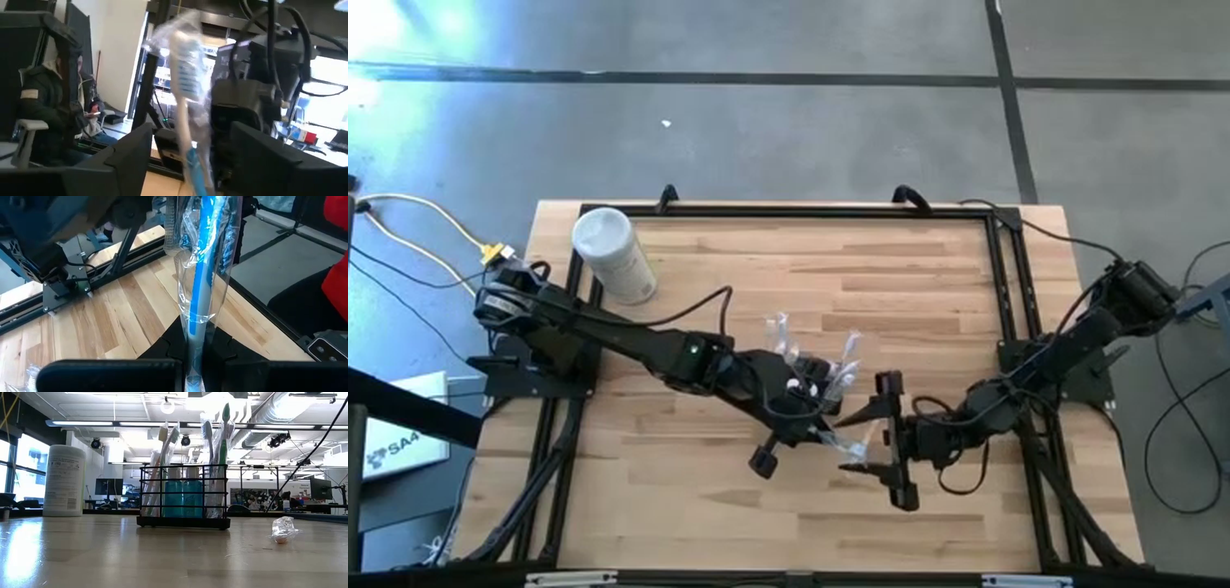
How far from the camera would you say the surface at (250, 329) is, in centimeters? about 33.8 centimetres
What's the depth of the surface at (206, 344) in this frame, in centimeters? about 7.5 centimetres
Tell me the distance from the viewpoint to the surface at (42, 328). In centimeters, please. about 43.2 centimetres
